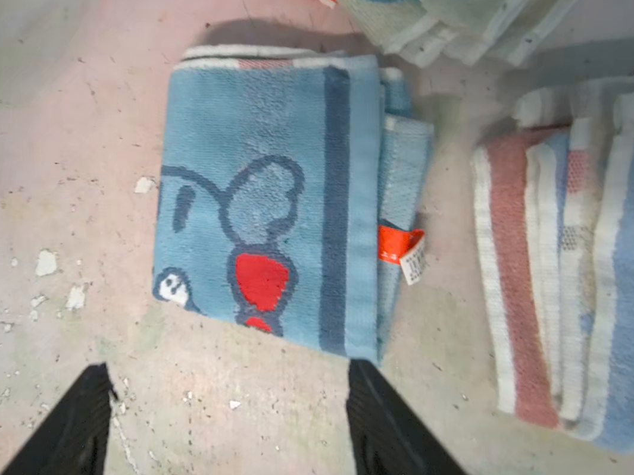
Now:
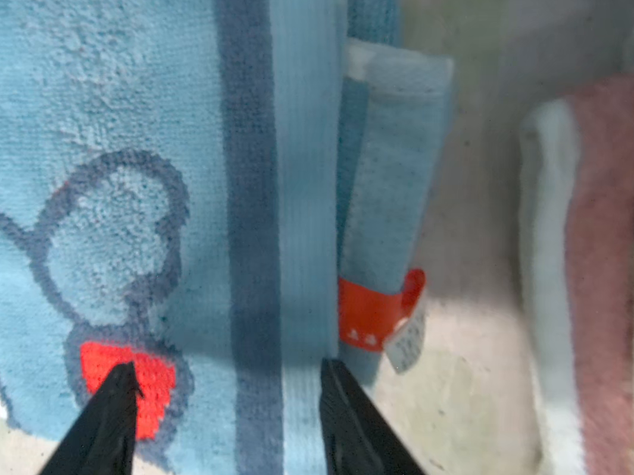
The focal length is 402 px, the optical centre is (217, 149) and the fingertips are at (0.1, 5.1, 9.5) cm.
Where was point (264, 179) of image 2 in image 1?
[343, 172]
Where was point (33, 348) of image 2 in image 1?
[209, 258]
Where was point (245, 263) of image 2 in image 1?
[331, 213]
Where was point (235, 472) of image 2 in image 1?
[318, 326]
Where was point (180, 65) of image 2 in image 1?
[306, 118]
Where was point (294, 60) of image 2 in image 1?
[360, 119]
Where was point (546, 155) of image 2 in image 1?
[478, 170]
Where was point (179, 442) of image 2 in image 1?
[288, 310]
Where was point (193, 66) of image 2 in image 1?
[312, 119]
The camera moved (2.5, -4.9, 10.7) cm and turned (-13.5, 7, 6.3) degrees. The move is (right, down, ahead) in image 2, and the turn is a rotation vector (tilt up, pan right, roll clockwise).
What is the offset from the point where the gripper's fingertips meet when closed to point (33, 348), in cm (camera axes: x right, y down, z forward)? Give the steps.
Match in image 1: (209, 258)
Lens distortion: small
Corrected for the turn = (209, 258) rotated by (13.5, -7, -6.3) degrees = (167, 164)
Shift in y = 164 − 348 = -184 px
Pixels from centre = 164 − 149 = 15 px
Depth = (focal length × move down − pixels from centre × move ahead) ÷ shift = (402 × (-4.9) − 15 × 10.7) ÷ (-184) = (-1969.8 − 160.5) ÷ (-184) = -2130.3 ÷ (-184) = 11.6 cm
Right of the camera ≈ -5.4 cm
Down from the camera ≈ 5.3 cm
From the fingertips = (right, down, depth) − fingertips = (-5.4, 5.3, 11.6) − (0.1, 5.1, 9.5) = (-5.5, 0.2, 2.1) cm
Between the fingers? no
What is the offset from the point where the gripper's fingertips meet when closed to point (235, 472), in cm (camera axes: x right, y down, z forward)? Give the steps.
Match in image 1: (318, 326)
Lens distortion: small
Corrected for the turn = (318, 326) rotated by (13.5, -7, -6.3) degrees = (274, 211)
Shift in y = 211 − 472 = -261 px
Pixels from centre = 211 − 149 = 62 px
Depth = (focal length × move down − pixels from centre × move ahead) ÷ shift = (402 × (-4.9) − 62 × 10.7) ÷ (-261) = (-1969.8 − 663.4) ÷ (-261) = -2633.2 ÷ (-261) = 10.1 cm
Right of the camera ≈ 0.4 cm
Down from the camera ≈ 7.6 cm
From the fingertips = (right, down, depth) − fingertips = (0.4, 7.6, 10.1) − (0.1, 5.1, 9.5) = (0.3, 2.5, 0.6) cm
Between the fingers? no
